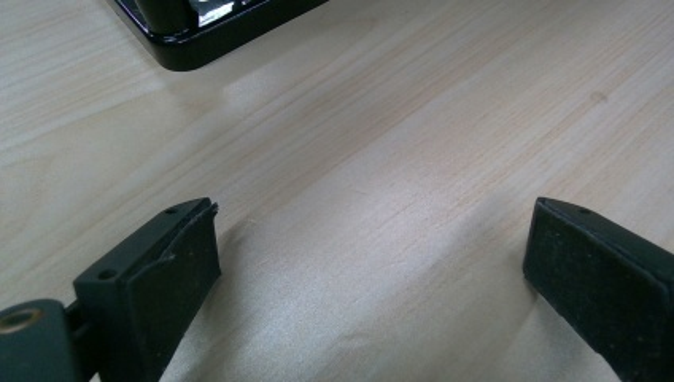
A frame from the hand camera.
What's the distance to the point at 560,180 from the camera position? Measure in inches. about 4.4 in
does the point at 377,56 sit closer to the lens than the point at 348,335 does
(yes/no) no
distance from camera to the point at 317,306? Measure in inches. about 3.7 in
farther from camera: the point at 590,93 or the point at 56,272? the point at 590,93
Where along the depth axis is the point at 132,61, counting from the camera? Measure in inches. about 5.3 in
